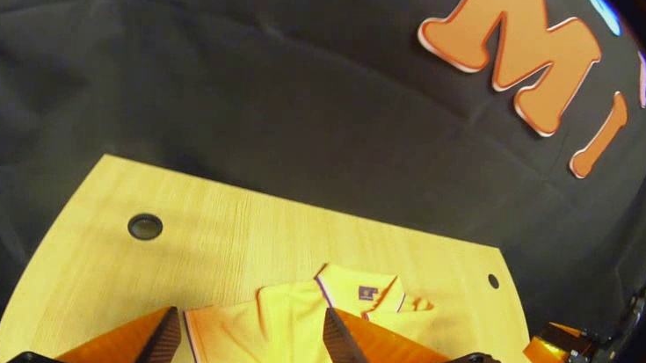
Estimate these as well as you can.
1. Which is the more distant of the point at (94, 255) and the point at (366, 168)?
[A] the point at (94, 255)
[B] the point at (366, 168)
[B]
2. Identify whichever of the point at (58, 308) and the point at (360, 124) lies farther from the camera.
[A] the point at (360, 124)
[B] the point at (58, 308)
[A]
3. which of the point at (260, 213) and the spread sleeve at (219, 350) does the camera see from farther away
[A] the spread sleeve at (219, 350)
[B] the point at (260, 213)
[B]
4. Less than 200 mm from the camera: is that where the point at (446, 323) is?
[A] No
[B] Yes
[A]
